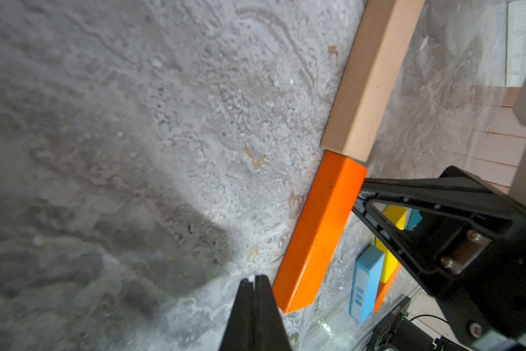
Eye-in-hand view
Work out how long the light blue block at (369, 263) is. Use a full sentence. End to end, the light blue block at (369, 263) spans about 8.5 centimetres.
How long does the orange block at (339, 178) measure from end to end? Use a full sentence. The real-world length of the orange block at (339, 178) comes to approximately 8.8 centimetres.
